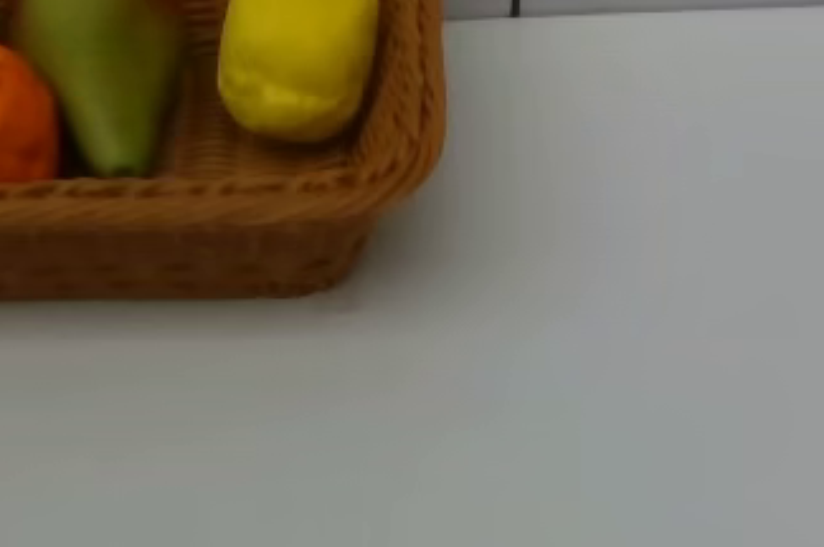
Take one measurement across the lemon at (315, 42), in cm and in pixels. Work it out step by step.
Actual size ≈ 5.6 cm
Endpoints: (224, 27), (374, 52)
Size in the image = √((374 - 224)² + (52 - 27)²) = 152 px
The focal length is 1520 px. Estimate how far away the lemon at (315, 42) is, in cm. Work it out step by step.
Distance = focal length · actual size / size in the image = 1520 · 5.6 / 152 = 56.0 cm
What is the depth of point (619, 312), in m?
0.54
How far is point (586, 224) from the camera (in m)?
0.57
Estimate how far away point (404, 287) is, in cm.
55.5
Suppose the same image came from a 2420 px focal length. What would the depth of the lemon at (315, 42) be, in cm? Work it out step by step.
Distance = focal length · actual size / size in the image = 2420 · 5.6 / 152 = 89.2 cm
